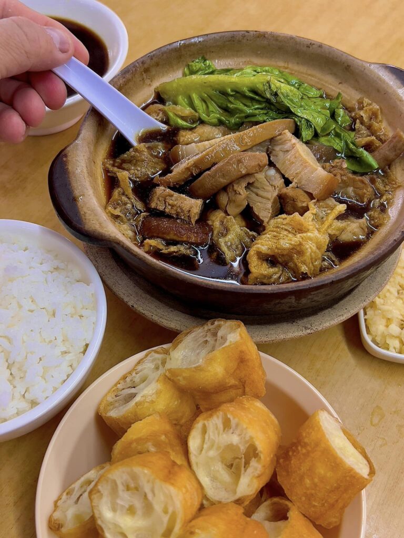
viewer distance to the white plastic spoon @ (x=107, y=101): 0.388 m
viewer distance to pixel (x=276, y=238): 0.352 m
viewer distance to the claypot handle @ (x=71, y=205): 0.332 m
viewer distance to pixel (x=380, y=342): 0.366 m
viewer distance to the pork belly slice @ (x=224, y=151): 0.376 m
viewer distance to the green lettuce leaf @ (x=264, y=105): 0.414 m
